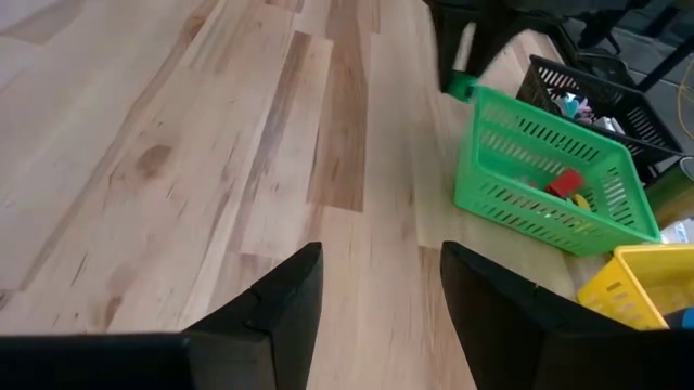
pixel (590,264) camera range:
298 millimetres.
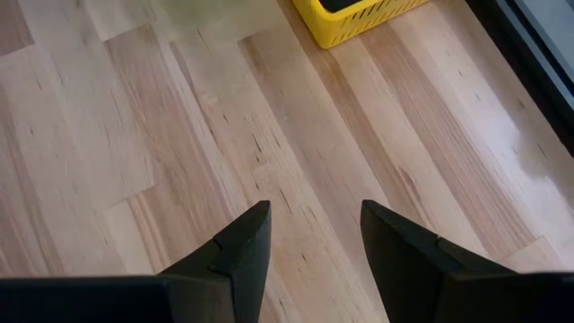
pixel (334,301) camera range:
190 millimetres.
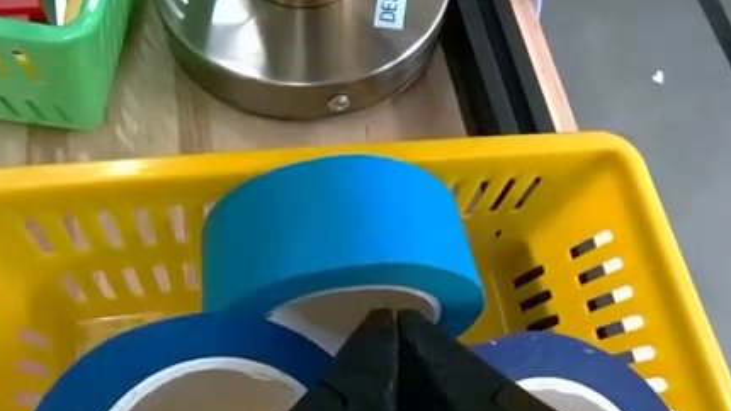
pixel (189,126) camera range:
172 millimetres.
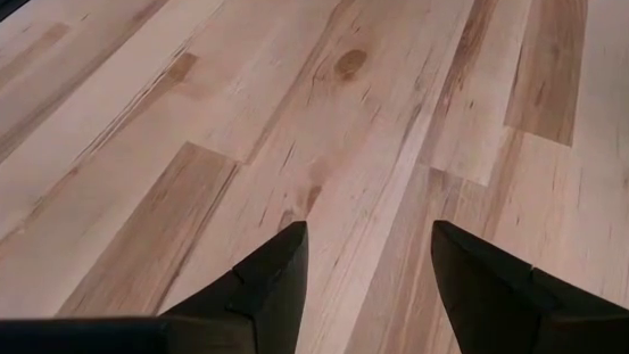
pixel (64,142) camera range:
230 millimetres.
